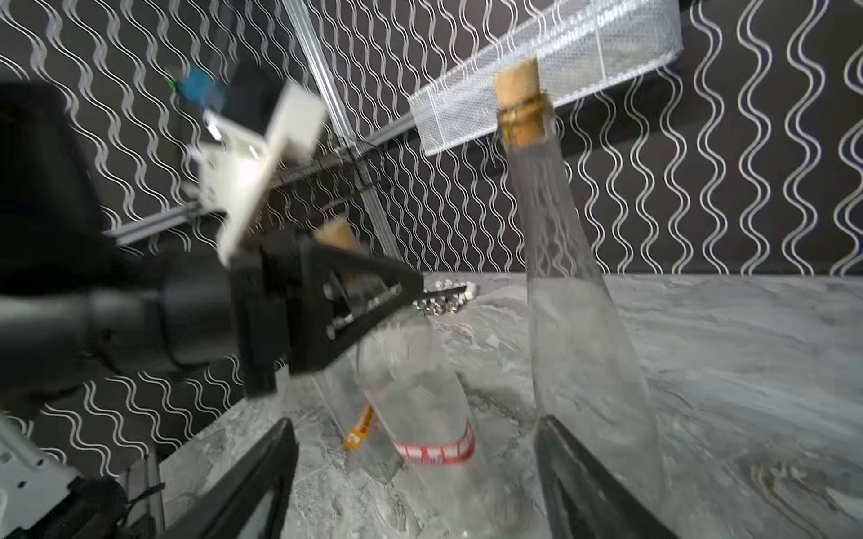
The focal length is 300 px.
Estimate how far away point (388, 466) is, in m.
0.376
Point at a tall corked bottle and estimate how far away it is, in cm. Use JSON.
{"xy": [589, 378], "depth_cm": 17.8}
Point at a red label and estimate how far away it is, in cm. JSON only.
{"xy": [451, 453], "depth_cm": 21.3}
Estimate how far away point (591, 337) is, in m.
0.173
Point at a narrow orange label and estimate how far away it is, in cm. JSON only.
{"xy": [358, 433], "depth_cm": 33.9}
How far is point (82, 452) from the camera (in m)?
0.547
